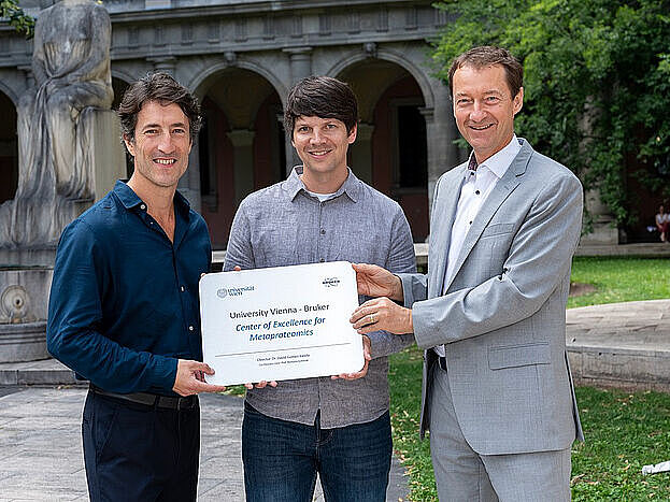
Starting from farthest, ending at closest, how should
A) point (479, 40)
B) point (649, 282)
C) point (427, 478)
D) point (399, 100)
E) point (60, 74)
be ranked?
point (399, 100), point (479, 40), point (649, 282), point (60, 74), point (427, 478)

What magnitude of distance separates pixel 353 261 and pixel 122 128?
2.74ft

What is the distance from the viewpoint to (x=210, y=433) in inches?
284

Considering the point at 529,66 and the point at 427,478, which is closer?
the point at 427,478

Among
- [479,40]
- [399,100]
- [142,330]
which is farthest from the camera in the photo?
[399,100]

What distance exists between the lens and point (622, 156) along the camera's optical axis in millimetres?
22483

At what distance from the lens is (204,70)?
29.2 m

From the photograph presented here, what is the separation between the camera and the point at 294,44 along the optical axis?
28.4 metres

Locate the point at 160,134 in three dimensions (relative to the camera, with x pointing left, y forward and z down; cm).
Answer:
(52, 293, -34)

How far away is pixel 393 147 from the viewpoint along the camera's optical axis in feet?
113

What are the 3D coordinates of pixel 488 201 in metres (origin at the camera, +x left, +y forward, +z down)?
(-0.46, 2.95, -0.15)

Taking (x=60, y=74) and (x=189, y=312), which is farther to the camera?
(x=60, y=74)

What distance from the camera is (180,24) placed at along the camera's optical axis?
2914 centimetres

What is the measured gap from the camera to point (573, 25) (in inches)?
810

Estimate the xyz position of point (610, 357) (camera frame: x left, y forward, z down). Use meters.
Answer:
(-2.45, 8.69, 0.95)

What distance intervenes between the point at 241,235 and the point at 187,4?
87.5 feet

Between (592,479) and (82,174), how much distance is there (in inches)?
280

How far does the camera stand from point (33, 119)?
36.5 feet

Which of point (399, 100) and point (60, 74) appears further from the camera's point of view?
point (399, 100)

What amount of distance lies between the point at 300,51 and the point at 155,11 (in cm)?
444

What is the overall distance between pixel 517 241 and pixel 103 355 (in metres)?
1.23

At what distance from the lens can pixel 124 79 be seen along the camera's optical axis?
97.2 feet

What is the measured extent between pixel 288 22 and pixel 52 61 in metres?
18.0
